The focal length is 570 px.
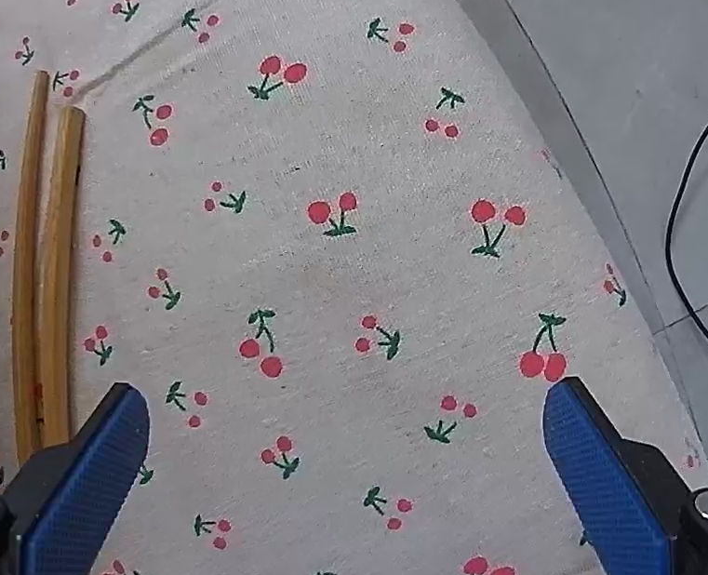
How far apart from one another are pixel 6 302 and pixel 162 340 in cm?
6.6

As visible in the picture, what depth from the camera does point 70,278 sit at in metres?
0.169

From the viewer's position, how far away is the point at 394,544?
5.89 inches

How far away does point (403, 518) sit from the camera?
14.9 centimetres

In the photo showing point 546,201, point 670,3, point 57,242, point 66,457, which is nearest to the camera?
point 66,457

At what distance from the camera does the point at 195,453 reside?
16.1 cm

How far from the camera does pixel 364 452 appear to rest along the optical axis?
0.152 m

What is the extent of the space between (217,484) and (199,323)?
1.89 inches

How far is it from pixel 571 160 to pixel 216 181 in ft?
1.028

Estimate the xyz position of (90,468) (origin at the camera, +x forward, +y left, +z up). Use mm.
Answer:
(84, 43, -30)

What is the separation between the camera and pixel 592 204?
0.391 metres

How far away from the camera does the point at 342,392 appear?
153 mm

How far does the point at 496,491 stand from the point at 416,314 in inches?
2.10

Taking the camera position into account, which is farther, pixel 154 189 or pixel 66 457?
pixel 154 189

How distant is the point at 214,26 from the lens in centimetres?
16.2

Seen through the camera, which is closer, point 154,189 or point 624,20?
point 154,189

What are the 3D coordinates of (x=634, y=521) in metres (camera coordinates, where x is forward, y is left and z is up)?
(0.074, -0.042, -0.036)

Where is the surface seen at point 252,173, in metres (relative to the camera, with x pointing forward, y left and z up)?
(0.159, 0.029, 0.032)

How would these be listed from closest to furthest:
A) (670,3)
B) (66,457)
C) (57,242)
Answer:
(66,457)
(57,242)
(670,3)

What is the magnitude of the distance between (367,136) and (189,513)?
0.123 metres

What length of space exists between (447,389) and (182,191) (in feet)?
0.308

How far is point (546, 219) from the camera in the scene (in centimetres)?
14.4

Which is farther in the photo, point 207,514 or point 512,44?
point 512,44
